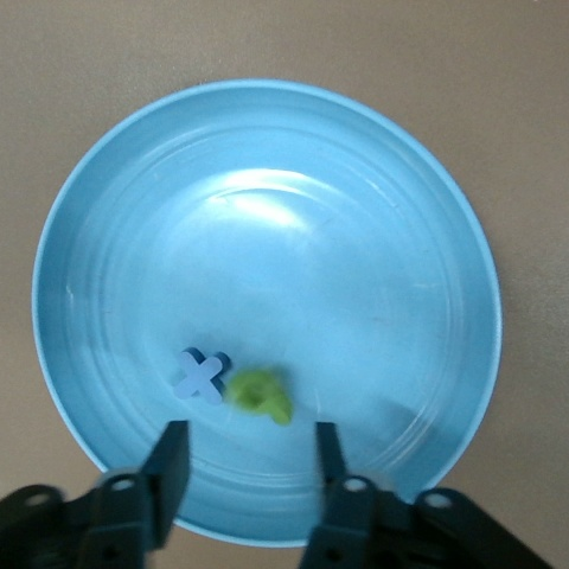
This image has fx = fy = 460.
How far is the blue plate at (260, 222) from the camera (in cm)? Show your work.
Real size ≈ 19.7 cm
Opposite edges: (53, 395), (476, 219)
Size in pixels = √((476 - 53)² + (395 - 219)²) = 458 px
Distance = focal length · real size / size in pixels = 460 · 19.7 / 458 = 19.8 cm
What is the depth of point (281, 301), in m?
0.208
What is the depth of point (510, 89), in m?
0.182
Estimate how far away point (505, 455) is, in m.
0.207
